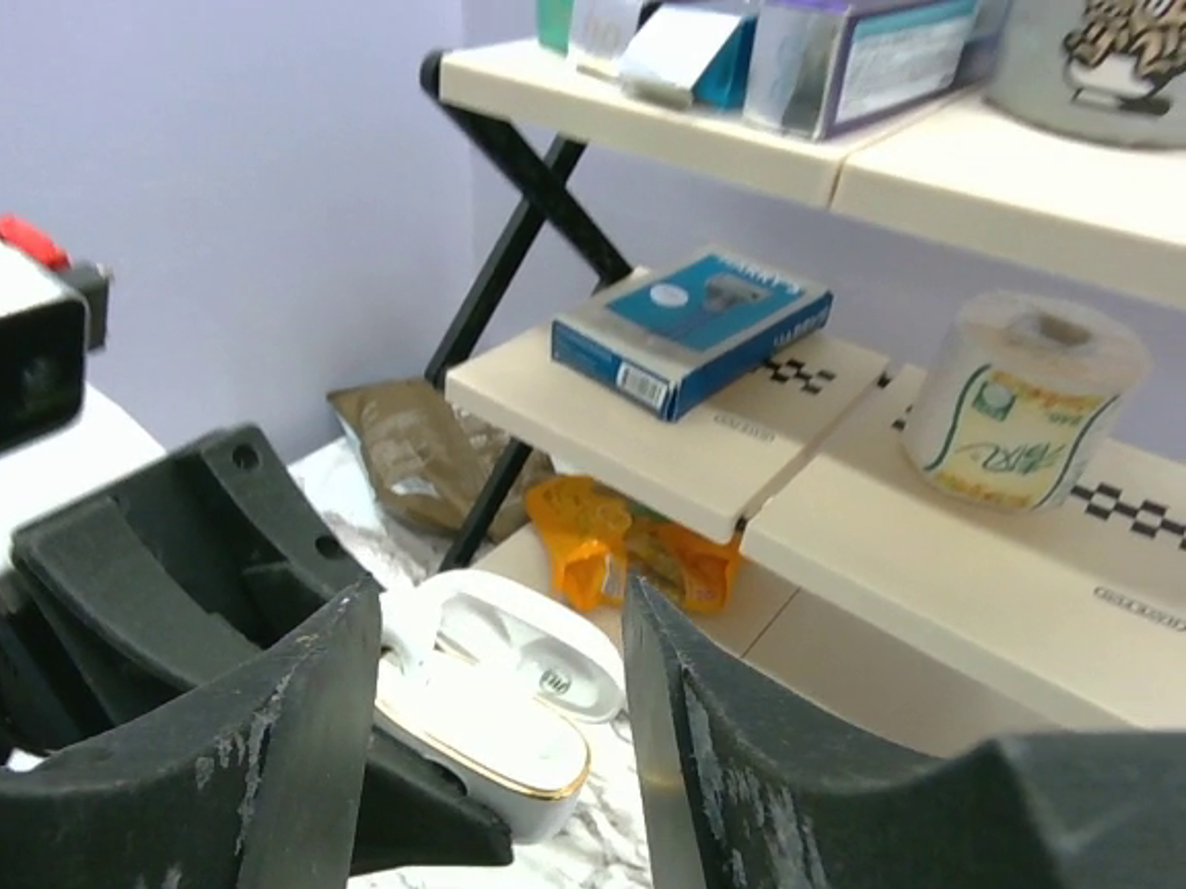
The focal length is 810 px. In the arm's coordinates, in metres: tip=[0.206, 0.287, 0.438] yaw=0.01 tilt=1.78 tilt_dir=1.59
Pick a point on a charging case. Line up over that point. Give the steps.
Charging case: pixel (482, 678)
Where the gripper would land: (500, 732)
Error right in the image: about -0.004 m
Error up in the image: about 0.013 m
Image right, in the arm's axes = (cos(yaw), sin(yaw)) = (cos(0.01), sin(0.01)) = (1.000, 0.010)
Image up, in the arm's axes = (-sin(yaw), cos(yaw)) = (-0.010, 1.000)
Move = error right * image right + error up * image up = -0.004 * (1.000, 0.010) + 0.013 * (-0.010, 1.000) = (-0.004, 0.013) m
Target = tip + move = (0.206, 0.287) + (-0.004, 0.013) = (0.202, 0.300) m
Distance to move = sqrt((-0.004)^2 + 0.013^2) = 0.014 m
Lined up before the move (within 0.02 m)? 0.014 < 0.02, so yes
